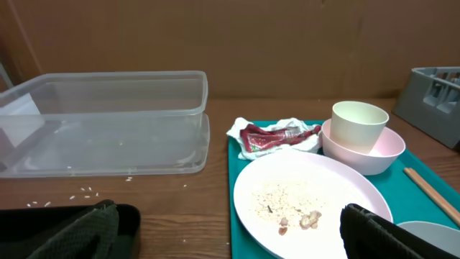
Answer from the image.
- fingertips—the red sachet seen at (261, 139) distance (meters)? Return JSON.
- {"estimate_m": 0.295}
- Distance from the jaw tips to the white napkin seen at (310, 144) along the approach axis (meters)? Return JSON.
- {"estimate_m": 0.259}
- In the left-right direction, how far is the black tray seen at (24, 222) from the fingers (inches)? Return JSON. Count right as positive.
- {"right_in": -8.9}
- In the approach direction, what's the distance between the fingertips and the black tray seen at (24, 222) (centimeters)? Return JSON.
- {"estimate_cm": 11.3}
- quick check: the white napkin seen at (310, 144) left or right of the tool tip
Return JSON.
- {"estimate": "right"}
